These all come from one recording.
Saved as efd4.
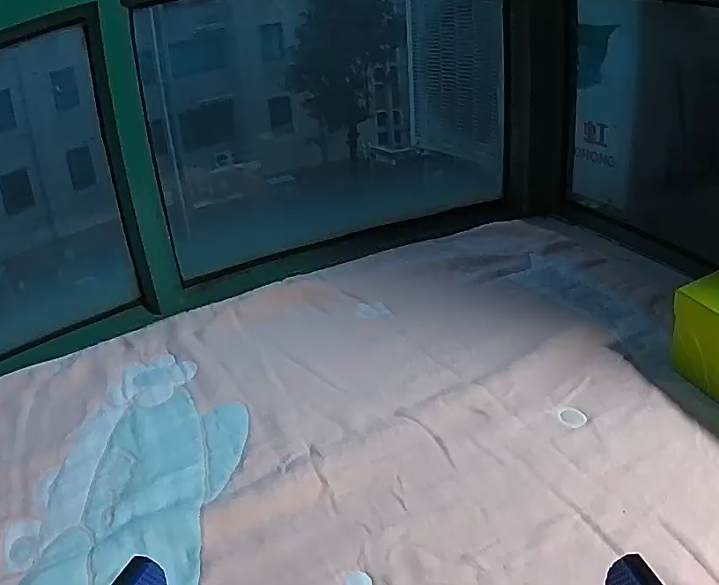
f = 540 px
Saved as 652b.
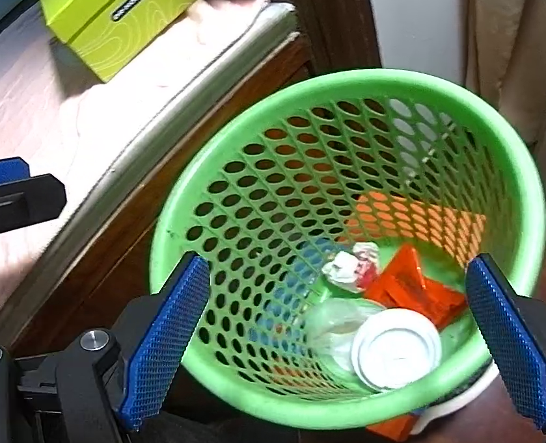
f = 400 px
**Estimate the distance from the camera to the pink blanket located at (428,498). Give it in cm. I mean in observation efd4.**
Its depth is about 36.2 centimetres.

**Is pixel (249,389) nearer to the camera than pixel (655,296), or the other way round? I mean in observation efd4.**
Should be pixel (249,389).

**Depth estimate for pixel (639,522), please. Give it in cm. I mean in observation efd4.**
Its depth is about 31.4 centimetres.

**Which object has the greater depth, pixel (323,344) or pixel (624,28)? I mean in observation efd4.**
Pixel (624,28) is further.

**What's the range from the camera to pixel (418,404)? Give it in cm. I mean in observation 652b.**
Estimated at 17.1 centimetres.

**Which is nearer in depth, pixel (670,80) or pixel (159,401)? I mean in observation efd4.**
It's pixel (159,401).

